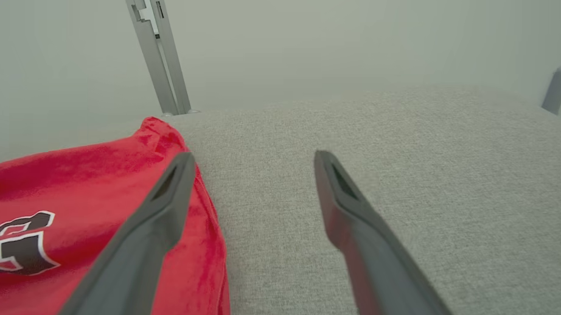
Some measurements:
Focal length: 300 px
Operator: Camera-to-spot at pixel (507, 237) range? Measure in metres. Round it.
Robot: Around 0.23 metres.
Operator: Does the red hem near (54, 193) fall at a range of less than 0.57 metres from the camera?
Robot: yes
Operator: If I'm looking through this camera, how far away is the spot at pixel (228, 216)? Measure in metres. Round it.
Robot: I'd estimate 0.25 metres.
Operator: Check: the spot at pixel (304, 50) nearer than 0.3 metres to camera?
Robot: no
